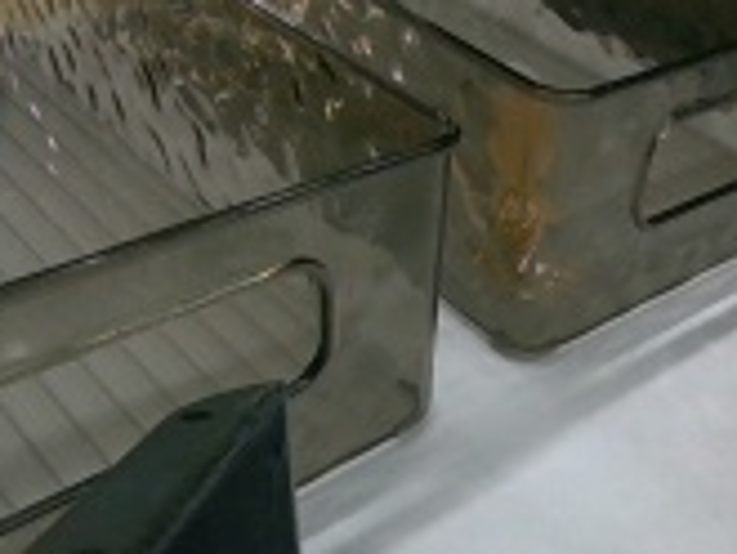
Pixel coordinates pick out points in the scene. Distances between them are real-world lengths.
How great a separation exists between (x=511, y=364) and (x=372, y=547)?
0.070 metres

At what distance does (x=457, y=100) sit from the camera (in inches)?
9.12

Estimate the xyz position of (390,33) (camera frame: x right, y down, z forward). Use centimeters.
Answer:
(0.7, -5.9, 24.6)

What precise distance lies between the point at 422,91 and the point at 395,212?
0.208 ft

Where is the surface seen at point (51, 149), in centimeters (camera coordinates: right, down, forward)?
(-9.7, -3.9, 33.2)

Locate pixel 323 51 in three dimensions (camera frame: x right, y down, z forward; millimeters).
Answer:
(-9, -49, 224)

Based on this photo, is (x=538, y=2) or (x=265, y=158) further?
(x=538, y=2)

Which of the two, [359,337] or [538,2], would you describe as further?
[538,2]

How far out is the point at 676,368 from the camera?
0.823 ft

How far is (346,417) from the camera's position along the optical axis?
0.213m

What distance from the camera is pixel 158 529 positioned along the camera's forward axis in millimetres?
71

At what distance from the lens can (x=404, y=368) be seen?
0.219m

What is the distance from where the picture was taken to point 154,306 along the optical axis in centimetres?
16.5

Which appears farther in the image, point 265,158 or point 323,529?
point 265,158

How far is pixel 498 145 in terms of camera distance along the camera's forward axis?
0.741 ft

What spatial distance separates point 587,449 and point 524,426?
0.017 metres

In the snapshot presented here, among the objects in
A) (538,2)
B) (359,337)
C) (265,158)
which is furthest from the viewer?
(538,2)

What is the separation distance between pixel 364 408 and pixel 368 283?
0.113 ft

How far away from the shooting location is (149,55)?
0.980 feet

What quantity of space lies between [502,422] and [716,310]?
8.3 centimetres

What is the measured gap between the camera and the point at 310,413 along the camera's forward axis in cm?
20.3

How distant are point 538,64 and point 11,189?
0.678 ft

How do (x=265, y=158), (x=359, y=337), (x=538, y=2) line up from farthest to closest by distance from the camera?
1. (x=538, y=2)
2. (x=265, y=158)
3. (x=359, y=337)
